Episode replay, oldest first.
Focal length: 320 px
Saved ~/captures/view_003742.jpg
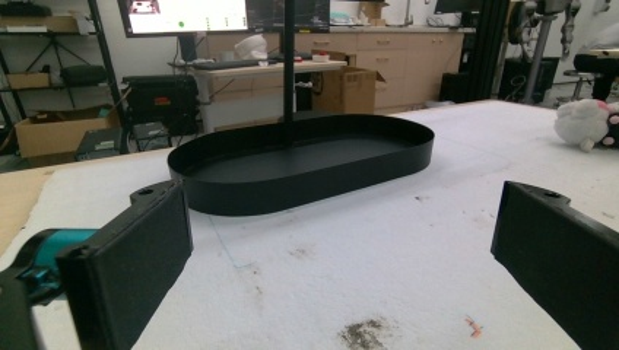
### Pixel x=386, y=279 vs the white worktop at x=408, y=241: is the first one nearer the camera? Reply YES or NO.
YES

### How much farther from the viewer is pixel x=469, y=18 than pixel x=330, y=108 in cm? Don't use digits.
forty-nine centimetres

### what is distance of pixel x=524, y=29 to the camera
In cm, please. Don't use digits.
three hundred centimetres

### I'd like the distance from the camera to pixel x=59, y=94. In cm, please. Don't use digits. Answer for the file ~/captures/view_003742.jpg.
two hundred forty-eight centimetres

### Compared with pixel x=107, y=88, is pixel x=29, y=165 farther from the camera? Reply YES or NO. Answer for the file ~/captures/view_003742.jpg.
NO

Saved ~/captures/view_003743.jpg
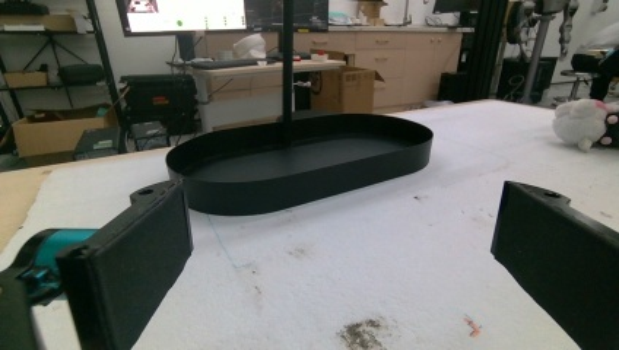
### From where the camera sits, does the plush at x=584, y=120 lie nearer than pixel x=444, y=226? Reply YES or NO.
NO

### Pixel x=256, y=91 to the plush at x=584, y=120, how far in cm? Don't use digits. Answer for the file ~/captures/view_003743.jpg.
one hundred eighty-six centimetres

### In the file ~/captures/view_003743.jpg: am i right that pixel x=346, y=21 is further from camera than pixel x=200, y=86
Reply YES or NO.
YES

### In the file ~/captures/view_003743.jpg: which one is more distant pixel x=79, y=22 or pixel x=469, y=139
pixel x=79, y=22

